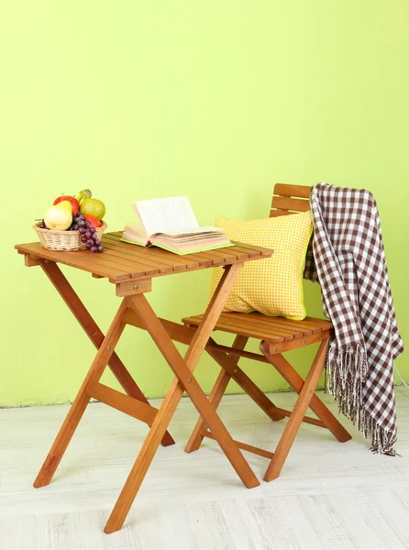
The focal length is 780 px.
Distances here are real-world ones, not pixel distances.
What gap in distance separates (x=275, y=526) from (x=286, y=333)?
0.70 m

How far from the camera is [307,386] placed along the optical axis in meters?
3.03

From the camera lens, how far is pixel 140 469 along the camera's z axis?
2.62m

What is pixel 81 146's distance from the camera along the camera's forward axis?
3604 mm

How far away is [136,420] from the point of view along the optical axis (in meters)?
3.59

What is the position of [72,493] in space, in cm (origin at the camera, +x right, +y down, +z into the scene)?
(-48, 80, 286)

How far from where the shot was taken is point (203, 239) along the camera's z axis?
9.16 feet

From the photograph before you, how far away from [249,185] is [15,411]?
1555mm

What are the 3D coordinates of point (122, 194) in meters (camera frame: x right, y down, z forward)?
(-0.39, -0.38, 3.68)

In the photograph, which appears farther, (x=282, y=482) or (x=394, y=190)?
(x=394, y=190)

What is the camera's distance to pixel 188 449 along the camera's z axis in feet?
10.6

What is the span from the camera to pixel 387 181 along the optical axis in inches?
156

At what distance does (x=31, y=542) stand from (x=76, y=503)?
0.28 meters

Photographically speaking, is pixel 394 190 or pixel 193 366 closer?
pixel 193 366

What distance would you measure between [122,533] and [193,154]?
183 cm

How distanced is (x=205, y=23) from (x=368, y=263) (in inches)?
54.7

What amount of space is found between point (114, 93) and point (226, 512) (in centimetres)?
194

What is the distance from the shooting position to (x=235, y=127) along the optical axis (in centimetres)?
375

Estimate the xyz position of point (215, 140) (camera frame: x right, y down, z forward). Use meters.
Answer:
(0.05, -0.64, 3.74)

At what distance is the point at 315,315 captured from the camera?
3959mm

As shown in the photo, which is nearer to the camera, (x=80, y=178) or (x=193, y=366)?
(x=193, y=366)
